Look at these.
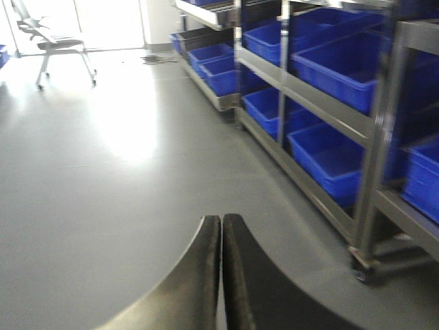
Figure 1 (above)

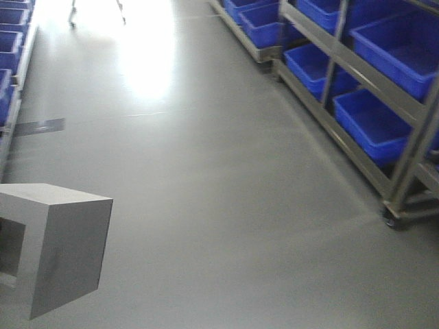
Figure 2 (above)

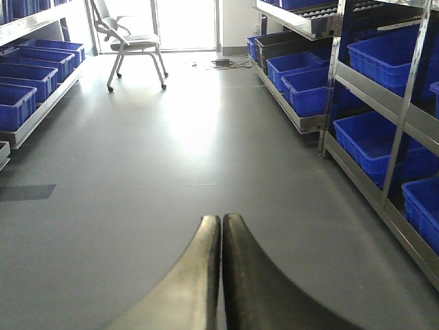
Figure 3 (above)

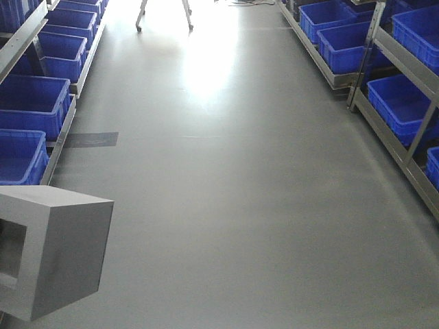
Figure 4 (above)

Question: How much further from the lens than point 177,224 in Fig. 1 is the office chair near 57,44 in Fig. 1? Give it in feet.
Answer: 6

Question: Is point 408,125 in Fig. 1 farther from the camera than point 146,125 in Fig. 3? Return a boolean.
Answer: false

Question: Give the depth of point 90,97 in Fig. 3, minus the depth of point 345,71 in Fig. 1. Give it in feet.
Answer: 5

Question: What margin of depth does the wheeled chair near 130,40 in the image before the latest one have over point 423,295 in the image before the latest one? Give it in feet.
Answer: 7

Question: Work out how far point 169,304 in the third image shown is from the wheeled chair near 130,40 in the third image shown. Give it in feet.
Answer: 11

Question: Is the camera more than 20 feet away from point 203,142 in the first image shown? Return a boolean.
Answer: false

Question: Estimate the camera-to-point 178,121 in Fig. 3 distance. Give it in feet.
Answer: 9

